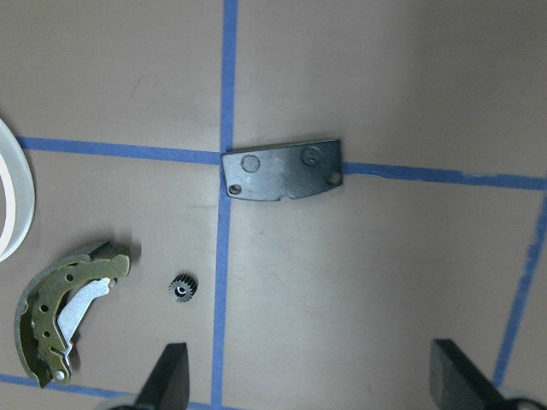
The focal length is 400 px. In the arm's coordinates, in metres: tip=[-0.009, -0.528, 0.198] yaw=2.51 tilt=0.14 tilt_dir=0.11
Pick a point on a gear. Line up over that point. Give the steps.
Gear: pixel (183, 288)
Going straight down, the gripper lands at: (313, 235)
Error right in the image ≈ -0.109 m
Error up in the image ≈ -0.045 m
Image right, in the arm's axes = (cos(yaw), sin(yaw)) = (cos(2.51), sin(2.51)) = (-0.807, 0.590)
Image up, in the arm's axes = (-sin(yaw), cos(yaw)) = (-0.590, -0.807)
Move = error right × image right + error up × image up = -0.109 × (-0.807, 0.590) + (-0.045) × (-0.590, -0.807) = (0.115, -0.028) m
New position = tip + move = (-0.009, -0.528) + (0.115, -0.028) = (0.106, -0.556) m
Length of the move = √(0.115² + (-0.028)²) = 0.118 m
Lined up before the move (within 0.02 m)? 0.118 ≥ 0.02, so no
